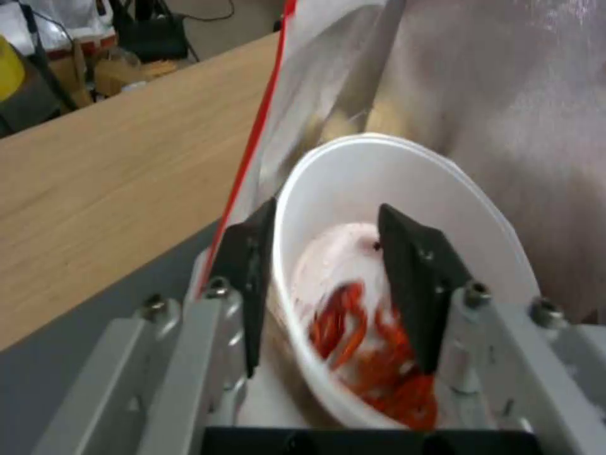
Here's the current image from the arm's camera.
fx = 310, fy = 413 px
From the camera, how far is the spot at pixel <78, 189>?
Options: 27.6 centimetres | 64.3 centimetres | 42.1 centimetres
42.1 centimetres
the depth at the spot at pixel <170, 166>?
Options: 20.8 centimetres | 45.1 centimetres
45.1 centimetres
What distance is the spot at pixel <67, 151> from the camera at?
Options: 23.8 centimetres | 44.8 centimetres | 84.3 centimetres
44.8 centimetres
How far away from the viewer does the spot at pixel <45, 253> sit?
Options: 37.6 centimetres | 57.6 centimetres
37.6 centimetres
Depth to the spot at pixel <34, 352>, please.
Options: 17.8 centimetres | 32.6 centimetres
32.6 centimetres
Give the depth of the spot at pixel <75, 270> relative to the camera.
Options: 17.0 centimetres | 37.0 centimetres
37.0 centimetres
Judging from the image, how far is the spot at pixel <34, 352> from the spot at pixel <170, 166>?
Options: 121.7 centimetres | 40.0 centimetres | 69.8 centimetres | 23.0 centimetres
23.0 centimetres
